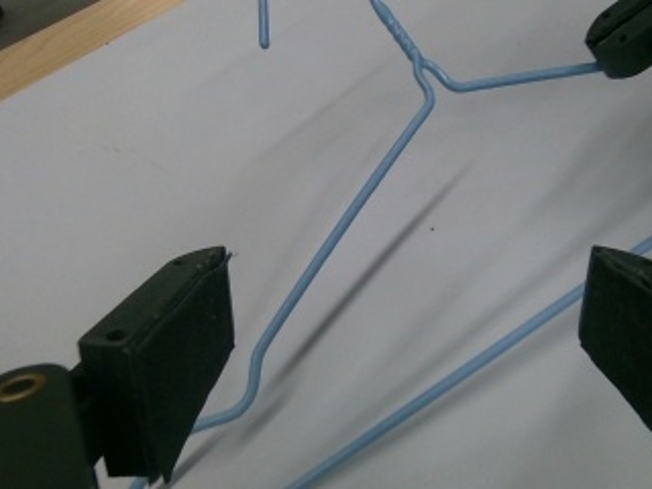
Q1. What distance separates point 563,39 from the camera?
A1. ~284 millimetres

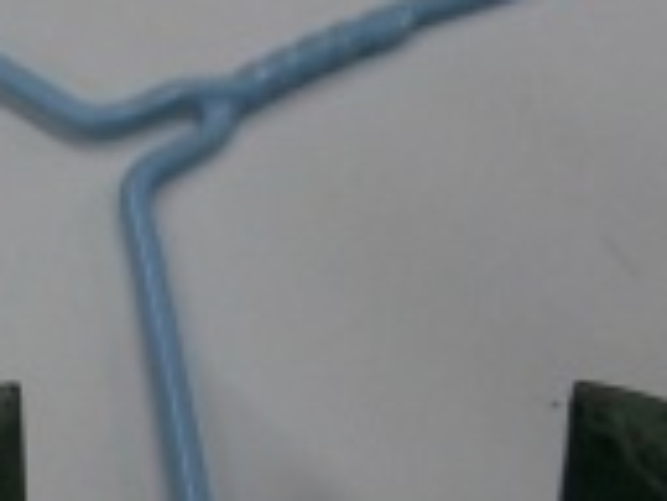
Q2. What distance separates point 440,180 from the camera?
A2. ~167 millimetres

